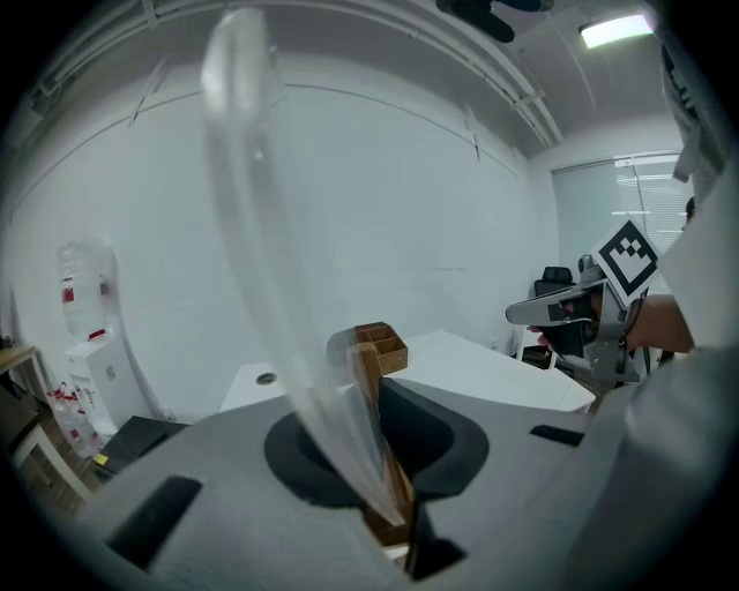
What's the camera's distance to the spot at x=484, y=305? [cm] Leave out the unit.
131.1
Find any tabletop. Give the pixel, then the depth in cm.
x=484, y=369, 48.7 cm
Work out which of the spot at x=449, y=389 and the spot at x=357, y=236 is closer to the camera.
spot at x=449, y=389
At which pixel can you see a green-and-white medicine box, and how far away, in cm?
Not in frame
